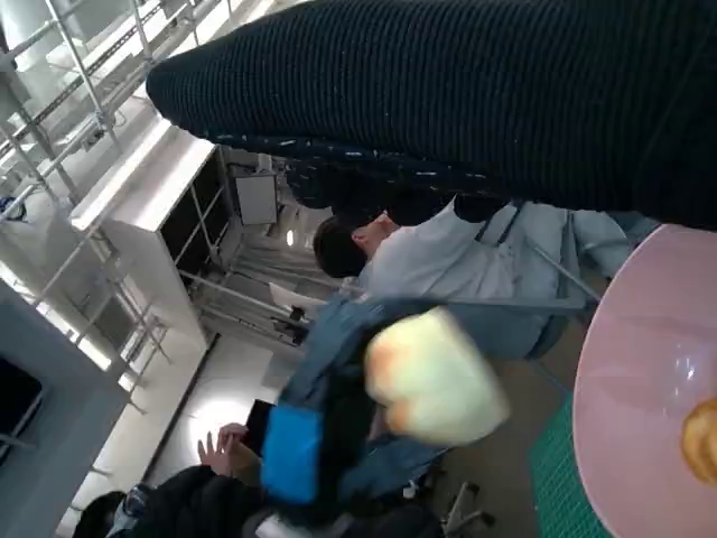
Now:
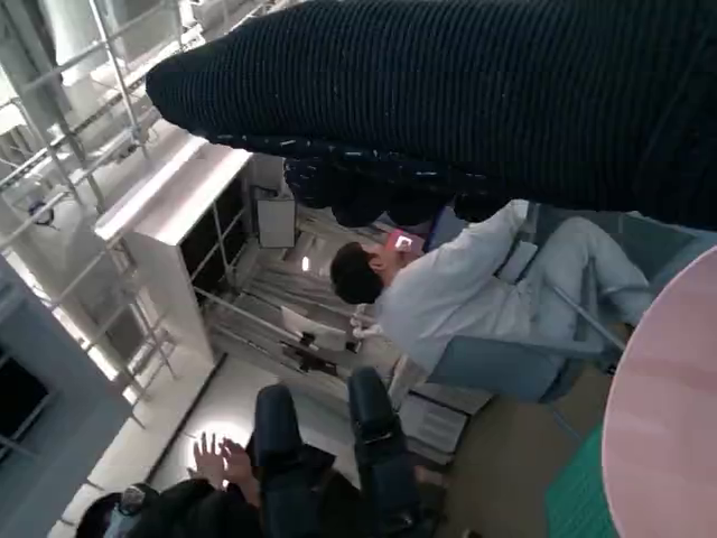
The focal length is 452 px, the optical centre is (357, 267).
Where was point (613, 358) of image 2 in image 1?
[594, 311]
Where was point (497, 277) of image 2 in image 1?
[479, 241]
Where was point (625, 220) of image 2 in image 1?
hidden
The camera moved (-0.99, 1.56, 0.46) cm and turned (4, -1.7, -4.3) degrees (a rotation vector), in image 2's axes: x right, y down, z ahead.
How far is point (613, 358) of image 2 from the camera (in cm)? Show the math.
Match in image 1: (594, 311)
Lens distortion: small
Corrected for the turn = (594, 311) rotated by (-4, 1.7, 4.3) degrees = (609, 363)
Disparity in y = 363 - 358 = 5 px, too small to triangulate
Depth ≈ 129.7 cm
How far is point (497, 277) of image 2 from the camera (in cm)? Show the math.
Match in image 1: (479, 241)
Lens distortion: small
Corrected for the turn = (479, 241) rotated by (-4, 1.7, 4.3) degrees = (494, 282)
Disparity in y = 282 - 277 = 5 px, too small to triangulate
Depth ≈ 148.7 cm
